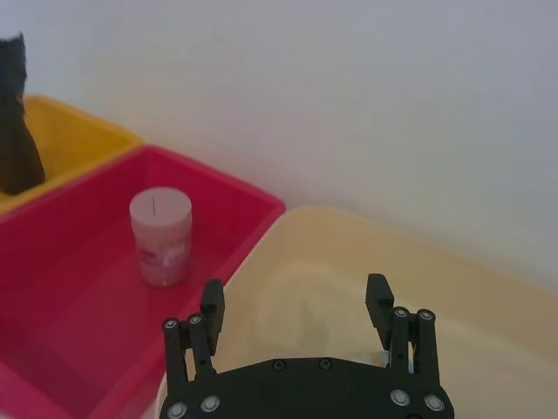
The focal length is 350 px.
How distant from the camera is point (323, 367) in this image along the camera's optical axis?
10.8 centimetres

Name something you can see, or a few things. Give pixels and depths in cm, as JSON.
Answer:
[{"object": "pink canister", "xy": [161, 236], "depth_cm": 27.7}]

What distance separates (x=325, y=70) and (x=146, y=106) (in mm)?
252

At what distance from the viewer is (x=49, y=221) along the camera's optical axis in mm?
298

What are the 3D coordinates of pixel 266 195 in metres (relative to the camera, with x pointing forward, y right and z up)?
(0.349, -0.013, 0.014)

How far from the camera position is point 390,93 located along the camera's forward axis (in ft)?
1.078

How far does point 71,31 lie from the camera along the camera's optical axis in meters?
0.447

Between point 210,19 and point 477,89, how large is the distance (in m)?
0.272

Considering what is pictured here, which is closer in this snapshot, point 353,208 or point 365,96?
point 365,96

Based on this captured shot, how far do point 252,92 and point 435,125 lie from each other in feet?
0.640

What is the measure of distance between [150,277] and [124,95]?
0.925ft

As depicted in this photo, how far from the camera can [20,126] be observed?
13.55 inches

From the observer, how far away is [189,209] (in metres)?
0.289

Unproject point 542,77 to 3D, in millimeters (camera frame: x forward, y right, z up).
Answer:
(276, 214, 107)

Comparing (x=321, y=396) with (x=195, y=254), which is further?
(x=195, y=254)

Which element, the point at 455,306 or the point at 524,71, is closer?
the point at 524,71

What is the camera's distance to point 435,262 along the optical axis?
1.070ft

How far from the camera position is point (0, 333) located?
26.4 centimetres
